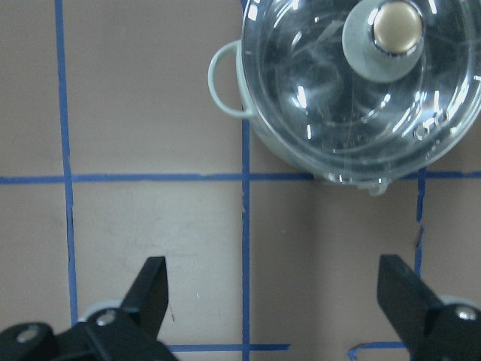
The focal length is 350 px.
Input: Relative to my fingertips, how far to the side is the lid?
Output: 11.9 cm to the right
Input: Robot, how far forward along the tool axis is the lid from your fingertips?
Output: About 27.1 cm
Input: Vertically, in the tool's frame, how far is it from the tool tip's line to the lid?
Output: 6.9 cm up
